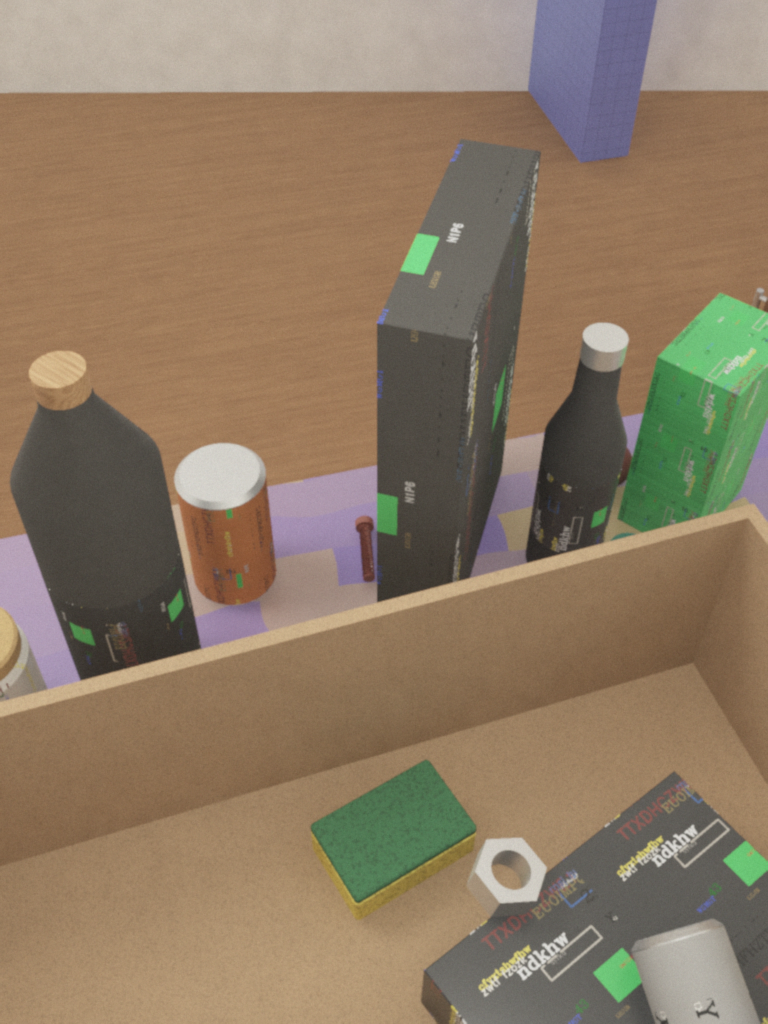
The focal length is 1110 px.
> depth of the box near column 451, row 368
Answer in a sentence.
From the viewpoint of this photo, the box near column 451, row 368 is 631 millimeters away.
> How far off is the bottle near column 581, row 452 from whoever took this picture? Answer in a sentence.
Along the camera's viewing axis, the bottle near column 581, row 452 is 783 millimeters out.
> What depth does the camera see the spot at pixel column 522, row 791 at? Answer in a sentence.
Seen from the camera, the spot at pixel column 522, row 791 lies at a depth of 769 millimeters.
